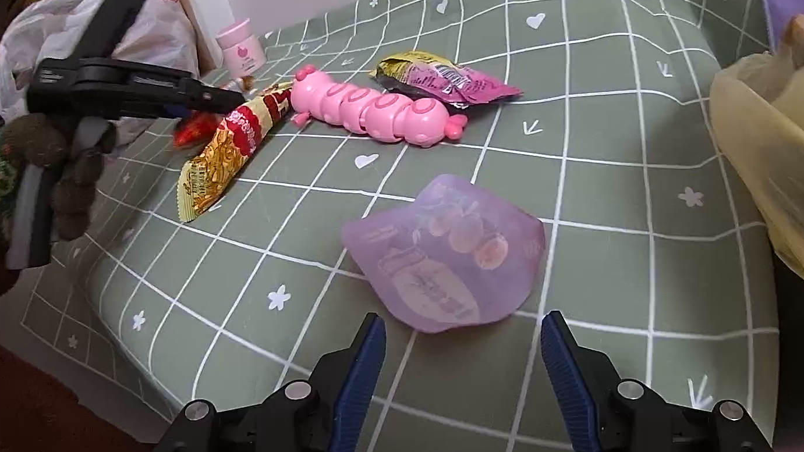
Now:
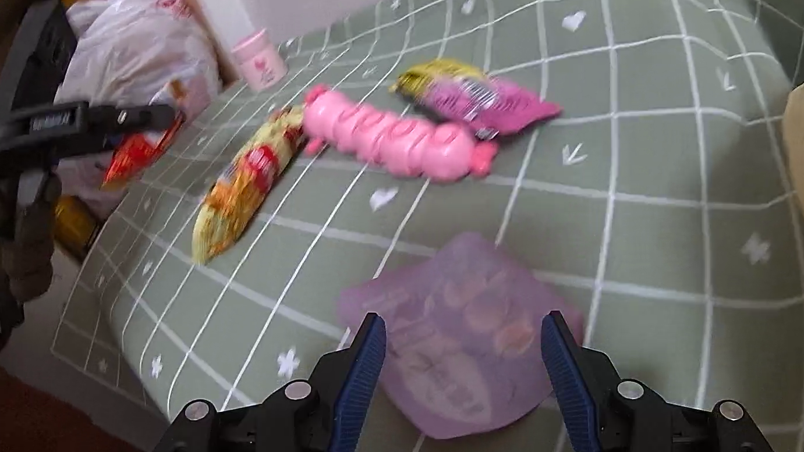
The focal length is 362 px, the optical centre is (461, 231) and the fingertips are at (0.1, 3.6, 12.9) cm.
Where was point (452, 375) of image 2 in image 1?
[443, 288]
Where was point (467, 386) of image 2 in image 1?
[458, 298]
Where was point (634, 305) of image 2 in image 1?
[587, 238]
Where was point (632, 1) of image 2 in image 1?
[587, 5]
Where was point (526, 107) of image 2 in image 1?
[493, 88]
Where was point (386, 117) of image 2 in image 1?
[370, 93]
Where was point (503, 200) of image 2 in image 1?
[473, 160]
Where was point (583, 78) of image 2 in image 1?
[542, 67]
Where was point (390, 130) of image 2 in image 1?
[376, 102]
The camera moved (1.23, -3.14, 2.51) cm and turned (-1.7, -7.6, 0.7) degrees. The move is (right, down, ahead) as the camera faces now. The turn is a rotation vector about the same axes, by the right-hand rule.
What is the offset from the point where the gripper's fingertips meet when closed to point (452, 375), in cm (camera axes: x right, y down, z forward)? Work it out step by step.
In image 1: (443, 288)
Lens distortion: small
Without the rotation = (443, 288) rotated by (1.7, 7.6, -0.7) degrees = (492, 277)
Disparity in y = 277 - 375 = -98 px
Pixels from centre = 277 - 231 = 46 px
Depth = (focal length * move down - pixels from centre * move ahead) / disparity = (362 * (-3.14) - 46 * 2.51) / (-98) = (-1136.68 - 115.46) / (-98) = -1252.14 / (-98) = 12.8 cm
Right of the camera ≈ -0.3 cm
Down from the camera ≈ 5.4 cm
Offset = (right, down, depth) - fingertips = (-0.3, 5.4, 12.8) - (0.1, 3.6, 12.9) = (-0.4, 1.8, -0.1) cm
Is that point where the fingertips would close? maybe
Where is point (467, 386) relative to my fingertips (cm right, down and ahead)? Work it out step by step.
In image 1: (458, 298)
Lens distortion: too large to triangulate
Estimated depth ≈ 12.1 cm
Right of the camera ≈ 0.2 cm
Down from the camera ≈ 5.5 cm
Offset = (right, down, depth) - fingertips = (0.2, 5.5, 12.1) - (0.1, 3.6, 12.9) = (0.1, 1.9, -0.8) cm
Is that point where the fingertips would close? maybe
